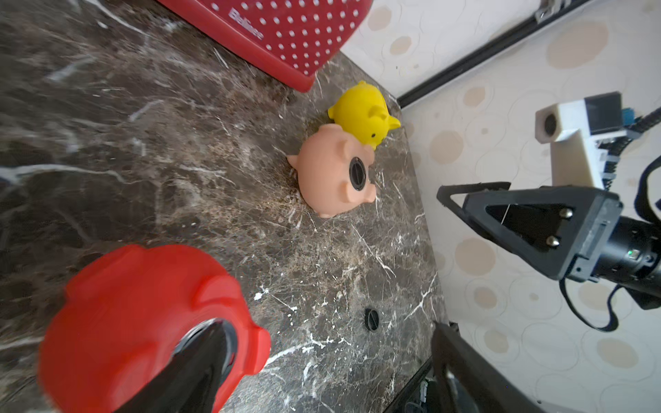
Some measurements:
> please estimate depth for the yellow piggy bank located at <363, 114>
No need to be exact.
Around 16 inches.
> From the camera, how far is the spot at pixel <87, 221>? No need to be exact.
Around 7 inches.
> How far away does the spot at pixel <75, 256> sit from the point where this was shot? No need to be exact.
Around 7 inches.
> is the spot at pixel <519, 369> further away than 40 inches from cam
Nope.
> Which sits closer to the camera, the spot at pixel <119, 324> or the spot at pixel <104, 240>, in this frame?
The spot at pixel <119, 324>.
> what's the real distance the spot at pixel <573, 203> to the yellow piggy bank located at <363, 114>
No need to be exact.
Around 12 inches.
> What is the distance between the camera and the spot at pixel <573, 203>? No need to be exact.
Around 7 inches.
